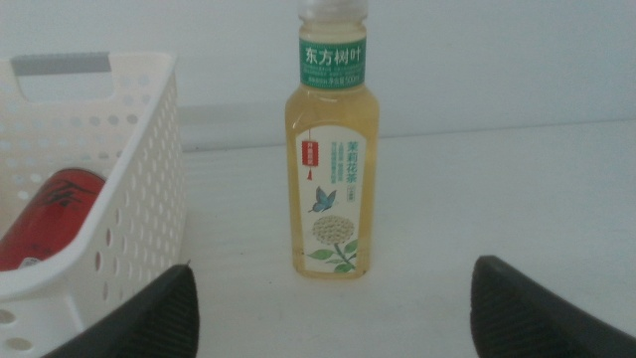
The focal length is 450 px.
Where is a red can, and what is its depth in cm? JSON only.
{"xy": [45, 228], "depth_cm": 29.5}
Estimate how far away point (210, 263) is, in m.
0.362
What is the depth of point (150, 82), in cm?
37.0
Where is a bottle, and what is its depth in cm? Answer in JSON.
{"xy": [332, 108], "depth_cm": 25.7}
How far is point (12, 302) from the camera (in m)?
0.153
